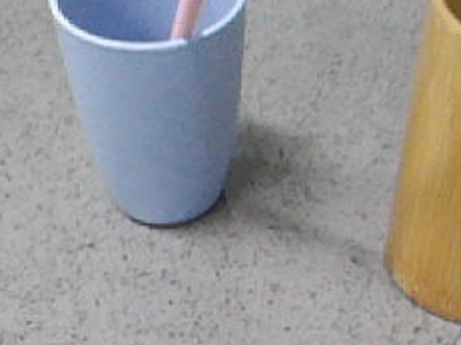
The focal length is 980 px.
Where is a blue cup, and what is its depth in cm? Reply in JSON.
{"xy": [158, 96], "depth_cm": 38.0}
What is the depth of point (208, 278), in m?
0.431
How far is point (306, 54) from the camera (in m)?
0.541
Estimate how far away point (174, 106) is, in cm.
38.7
